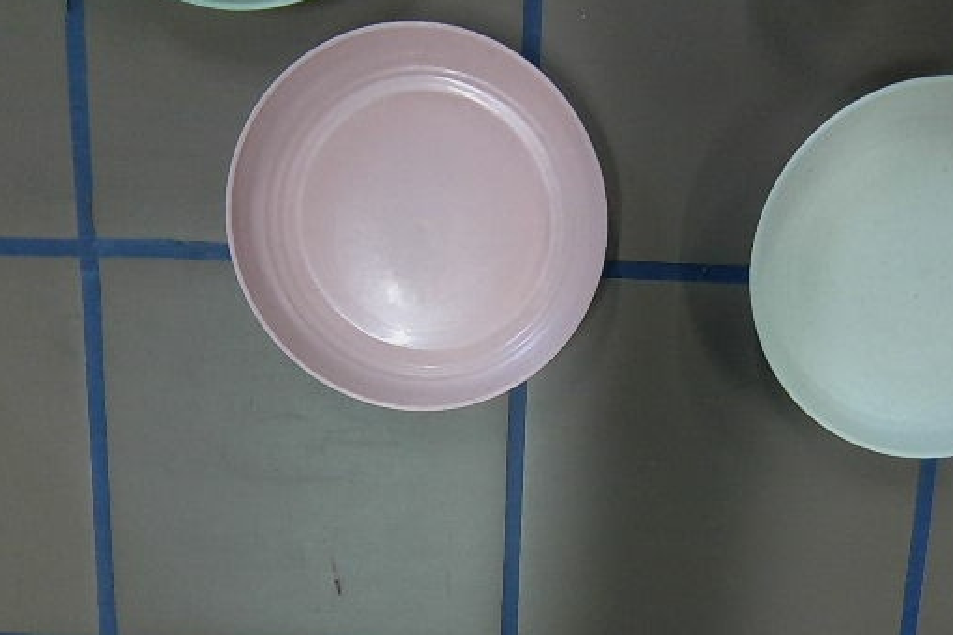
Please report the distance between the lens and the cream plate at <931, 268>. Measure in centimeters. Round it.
48 cm
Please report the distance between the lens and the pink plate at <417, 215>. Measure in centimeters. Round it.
48 cm
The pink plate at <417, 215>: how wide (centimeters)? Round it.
20 cm
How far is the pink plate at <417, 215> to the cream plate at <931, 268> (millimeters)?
284 mm
